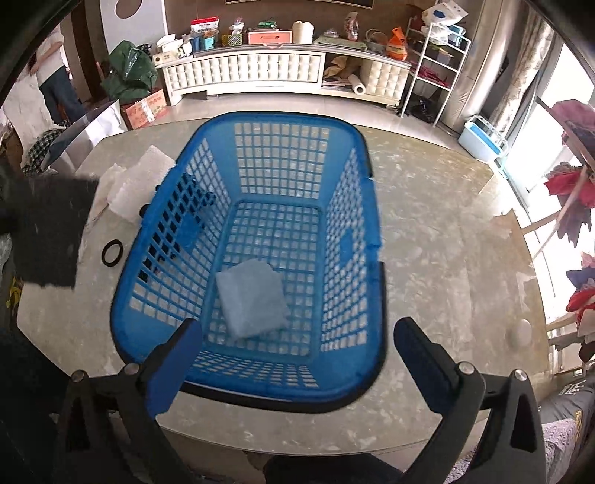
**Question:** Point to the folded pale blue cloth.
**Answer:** (251,298)

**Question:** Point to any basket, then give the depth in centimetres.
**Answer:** (260,138), 25.2 centimeters

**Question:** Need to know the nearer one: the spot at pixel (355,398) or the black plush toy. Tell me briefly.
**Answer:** I don't see the black plush toy anywhere in the frame.

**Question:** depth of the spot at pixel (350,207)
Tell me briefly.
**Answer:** The range from the camera to the spot at pixel (350,207) is 20.9 centimeters.

